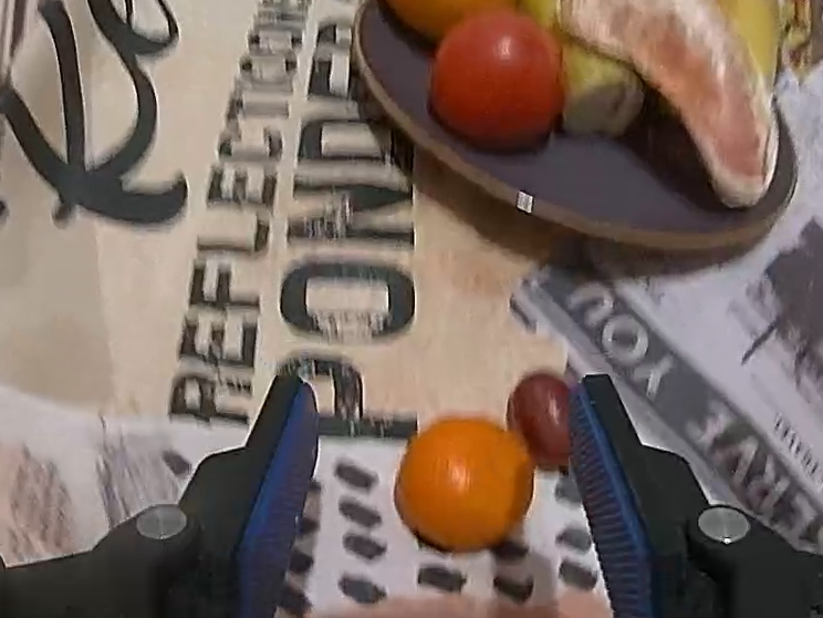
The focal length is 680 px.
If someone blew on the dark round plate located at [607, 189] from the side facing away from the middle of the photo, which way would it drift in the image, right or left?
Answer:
left
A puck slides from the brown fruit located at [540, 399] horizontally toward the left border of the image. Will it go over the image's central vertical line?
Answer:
yes
